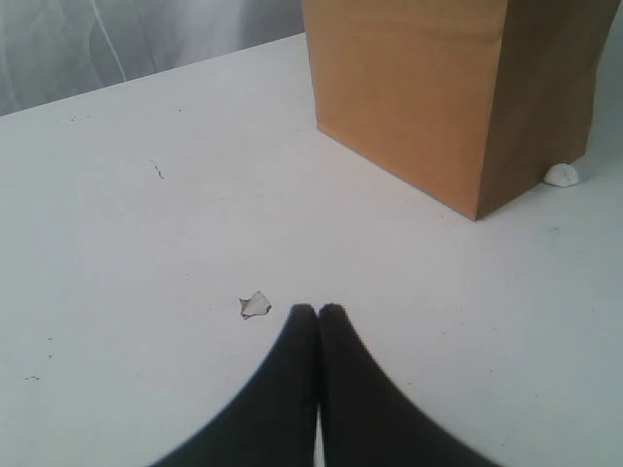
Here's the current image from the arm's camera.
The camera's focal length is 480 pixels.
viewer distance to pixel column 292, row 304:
12.6 inches.
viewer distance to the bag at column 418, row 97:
13.6 inches.
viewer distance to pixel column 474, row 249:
13.4 inches.
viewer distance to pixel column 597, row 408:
9.5 inches.
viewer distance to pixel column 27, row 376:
11.8 inches.
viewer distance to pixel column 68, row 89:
29.0 inches.
